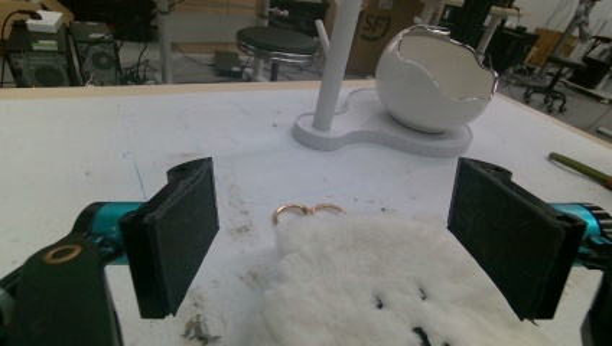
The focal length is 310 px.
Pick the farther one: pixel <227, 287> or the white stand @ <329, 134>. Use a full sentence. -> When pixel <227, 287> and the white stand @ <329, 134> are compared by camera distance, the farther is the white stand @ <329, 134>.
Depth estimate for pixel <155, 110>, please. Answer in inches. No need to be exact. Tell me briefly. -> Pixel <155, 110> appears at a camera distance of 13in.
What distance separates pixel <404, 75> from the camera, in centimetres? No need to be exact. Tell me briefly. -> The camera is separated from pixel <404, 75> by 33cm.
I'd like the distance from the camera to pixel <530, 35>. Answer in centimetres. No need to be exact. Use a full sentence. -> From where the picture was taken, pixel <530, 35> is about 316cm away.
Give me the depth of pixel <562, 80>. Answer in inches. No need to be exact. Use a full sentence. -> From where the picture was taken, pixel <562, 80> is about 133in away.
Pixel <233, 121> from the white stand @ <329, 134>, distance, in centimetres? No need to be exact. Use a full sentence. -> The real-world distance between pixel <233, 121> and the white stand @ <329, 134> is approximately 11cm.
